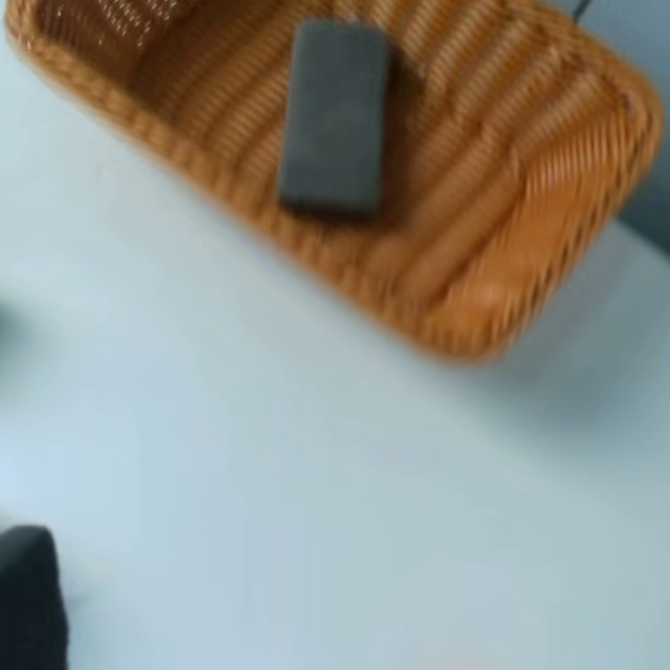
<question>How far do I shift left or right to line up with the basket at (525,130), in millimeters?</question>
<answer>right 101</answer>
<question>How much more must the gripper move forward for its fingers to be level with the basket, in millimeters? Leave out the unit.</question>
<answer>393</answer>
